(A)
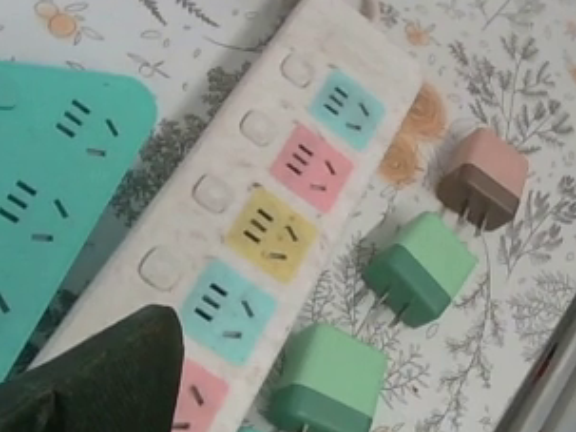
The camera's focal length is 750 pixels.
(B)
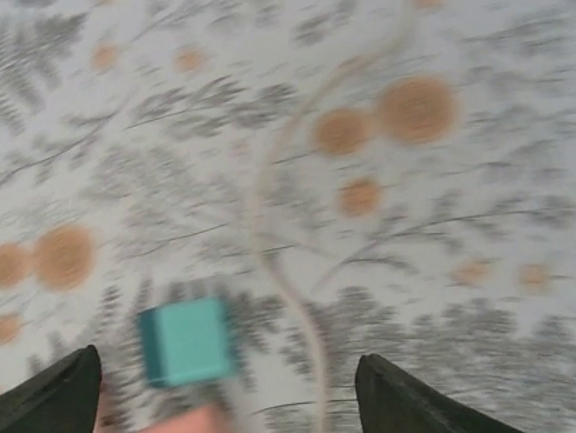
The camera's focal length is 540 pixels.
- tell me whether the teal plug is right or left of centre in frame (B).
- Left.
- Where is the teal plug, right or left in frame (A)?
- Right.
